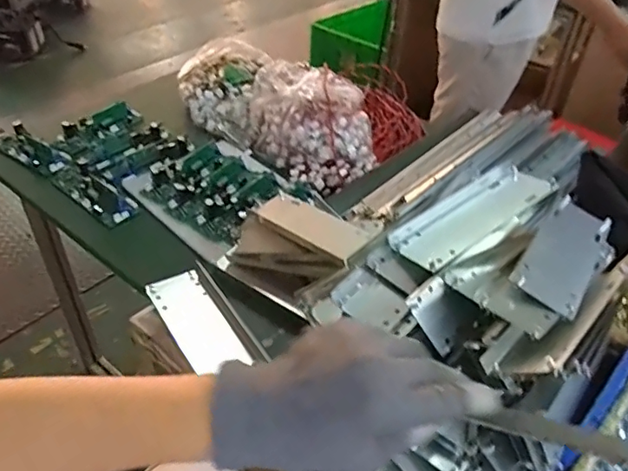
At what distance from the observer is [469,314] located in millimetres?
504

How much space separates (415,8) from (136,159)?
1477 millimetres

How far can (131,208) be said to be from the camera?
84.6cm

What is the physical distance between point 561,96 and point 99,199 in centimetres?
156.6

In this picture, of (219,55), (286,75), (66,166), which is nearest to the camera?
(66,166)

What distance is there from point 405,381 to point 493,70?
1294 millimetres

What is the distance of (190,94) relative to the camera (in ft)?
3.55

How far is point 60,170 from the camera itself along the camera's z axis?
92.6cm

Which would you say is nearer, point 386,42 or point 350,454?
point 350,454

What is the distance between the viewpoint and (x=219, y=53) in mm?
1180

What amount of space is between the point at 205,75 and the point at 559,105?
1.28 m

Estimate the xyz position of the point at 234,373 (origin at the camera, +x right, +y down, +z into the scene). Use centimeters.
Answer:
(-4.7, 8.2, 31.5)

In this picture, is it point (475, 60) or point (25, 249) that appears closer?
point (475, 60)

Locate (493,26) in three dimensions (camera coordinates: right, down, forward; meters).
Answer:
(0.443, -0.517, 1.320)

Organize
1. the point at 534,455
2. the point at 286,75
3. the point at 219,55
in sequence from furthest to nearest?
1. the point at 219,55
2. the point at 286,75
3. the point at 534,455

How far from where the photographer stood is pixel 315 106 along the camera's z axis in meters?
0.93

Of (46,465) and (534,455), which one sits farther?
(534,455)

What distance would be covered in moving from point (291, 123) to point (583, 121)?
1.24 metres

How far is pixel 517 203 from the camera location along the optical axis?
0.55 m

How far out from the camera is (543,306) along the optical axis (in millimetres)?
469

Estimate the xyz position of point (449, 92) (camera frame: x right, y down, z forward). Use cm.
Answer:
(36.7, -38.7, 144.4)

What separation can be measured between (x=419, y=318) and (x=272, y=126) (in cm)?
58.4

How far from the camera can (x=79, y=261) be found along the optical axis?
5.347 ft
